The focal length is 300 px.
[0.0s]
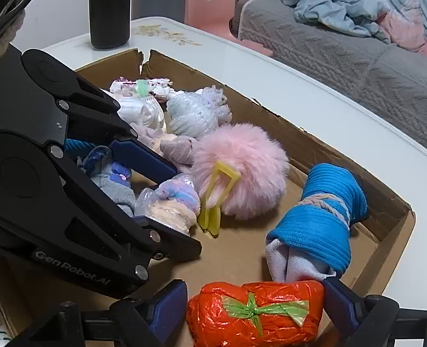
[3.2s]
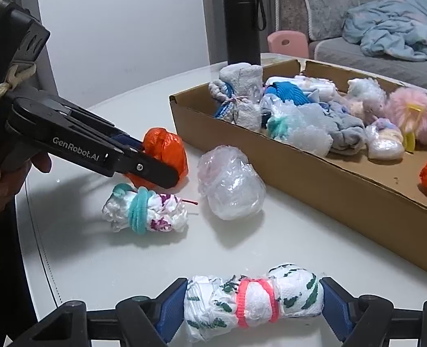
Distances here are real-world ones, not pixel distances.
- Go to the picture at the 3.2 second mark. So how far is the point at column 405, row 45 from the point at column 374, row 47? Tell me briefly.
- Somewhere around 143mm.
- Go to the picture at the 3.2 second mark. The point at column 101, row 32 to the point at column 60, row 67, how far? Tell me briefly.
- Looks like 240mm.
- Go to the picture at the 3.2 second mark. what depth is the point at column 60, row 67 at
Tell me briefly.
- 1156mm from the camera.
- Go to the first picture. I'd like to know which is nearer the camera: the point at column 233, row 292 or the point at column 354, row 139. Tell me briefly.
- The point at column 233, row 292 is the nearer one.
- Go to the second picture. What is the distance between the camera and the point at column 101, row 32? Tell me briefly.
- Looks like 1215mm.
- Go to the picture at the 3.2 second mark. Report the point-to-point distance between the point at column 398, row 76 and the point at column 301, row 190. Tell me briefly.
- Looks like 1132mm.
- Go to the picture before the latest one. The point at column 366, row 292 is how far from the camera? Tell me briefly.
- Around 123mm.
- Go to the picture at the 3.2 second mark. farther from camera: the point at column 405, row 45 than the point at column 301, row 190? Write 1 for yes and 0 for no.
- 1
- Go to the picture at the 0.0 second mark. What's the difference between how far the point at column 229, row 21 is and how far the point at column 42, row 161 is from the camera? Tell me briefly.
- Roughly 1102mm.
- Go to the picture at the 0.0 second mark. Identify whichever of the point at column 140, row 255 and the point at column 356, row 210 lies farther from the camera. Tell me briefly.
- The point at column 356, row 210, it's more distant.
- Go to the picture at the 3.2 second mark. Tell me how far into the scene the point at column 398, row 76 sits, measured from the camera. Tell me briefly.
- Close to 1011mm.
